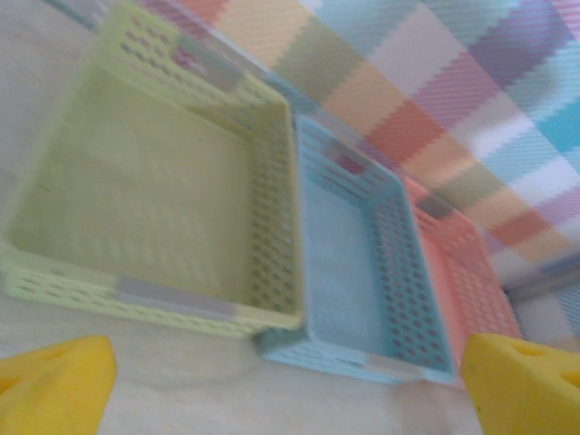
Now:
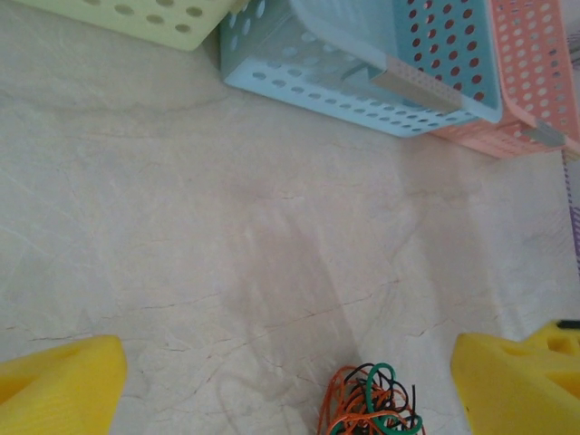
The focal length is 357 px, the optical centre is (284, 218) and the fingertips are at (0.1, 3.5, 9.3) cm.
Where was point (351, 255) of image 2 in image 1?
out of view
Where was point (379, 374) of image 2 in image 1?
out of view
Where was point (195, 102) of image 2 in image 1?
[241, 373]
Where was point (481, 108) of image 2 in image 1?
[438, 375]
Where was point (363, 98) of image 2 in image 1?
[354, 368]
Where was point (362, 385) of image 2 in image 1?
out of view
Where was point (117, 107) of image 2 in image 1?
[194, 381]
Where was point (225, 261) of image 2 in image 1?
out of view
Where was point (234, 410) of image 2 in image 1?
out of view
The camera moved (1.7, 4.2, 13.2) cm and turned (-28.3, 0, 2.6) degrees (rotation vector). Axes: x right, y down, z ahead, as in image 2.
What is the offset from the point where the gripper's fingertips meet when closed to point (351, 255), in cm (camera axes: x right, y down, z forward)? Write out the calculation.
Match in image 1: out of view, so can't triangulate
Depth ≈ 26.9 cm
Right of the camera = (x - centre x) × depth / focal length = (351 - 284) × 26.9 / 357 = 5.0 cm
Down from the camera = (y - centre y) × depth / focal length = (255 - 218) × 26.9 / 357 = 2.8 cm
From the fingertips = (right, down, depth) - fingertips = (5.0, 2.8, 26.9) - (0.1, 3.5, 9.3) = (4.9, -0.7, 17.6) cm
Between the fingers? no
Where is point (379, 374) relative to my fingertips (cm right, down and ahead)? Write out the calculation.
Match in image 1: out of view, so can't triangulate
Depth ≈ 24.7 cm
Right of the camera = (x - centre x) × depth / focal length = (379 - 284) × 24.7 / 357 = 6.6 cm
Down from the camera = (y - centre y) × depth / focal length = (374 - 218) × 24.7 / 357 = 10.8 cm
From the fingertips = (right, down, depth) - fingertips = (6.6, 10.8, 24.7) - (0.1, 3.5, 9.3) = (6.5, 7.3, 15.4) cm
Between the fingers? no
